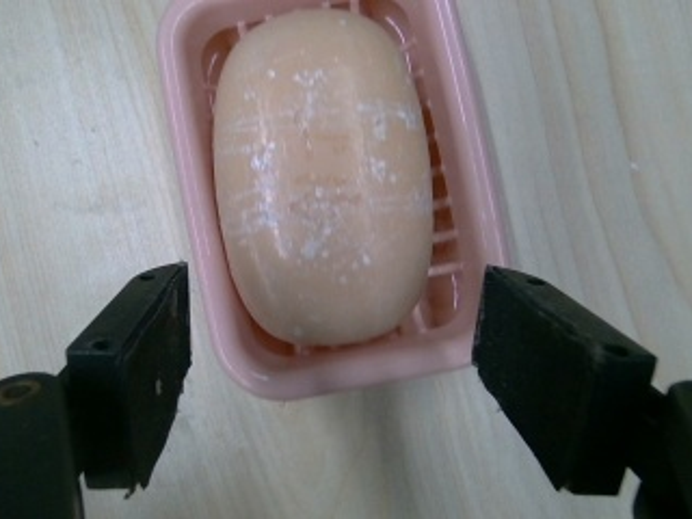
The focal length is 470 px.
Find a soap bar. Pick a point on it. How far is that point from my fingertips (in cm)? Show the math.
Where the fingertips would meet: at (324, 286), depth ≈ 11.2 cm
Soap bar: at (321, 141), depth ≈ 11.6 cm
Forward = object depth - fingertip depth = 11.6 - 11.2 = 0.4 cm
Right of the fingertips ≈ 0.0 cm
Down from the fingertips ≈ -3.6 cm
Distance = √(forward² + right² + down²) = √(0.4² + 0.0² + (-3.6)²) = 3.6 cm
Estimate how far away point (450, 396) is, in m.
0.159
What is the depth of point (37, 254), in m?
0.166
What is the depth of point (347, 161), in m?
0.116
